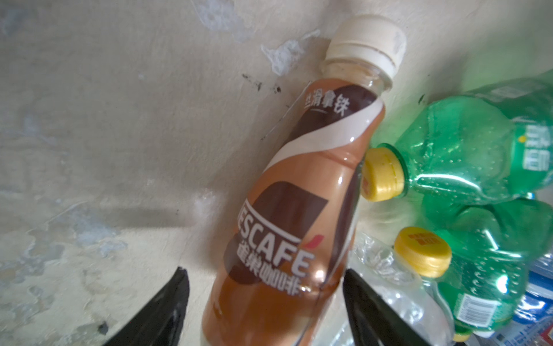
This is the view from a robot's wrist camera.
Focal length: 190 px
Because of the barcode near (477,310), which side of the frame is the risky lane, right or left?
right
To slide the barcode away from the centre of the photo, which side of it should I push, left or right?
left
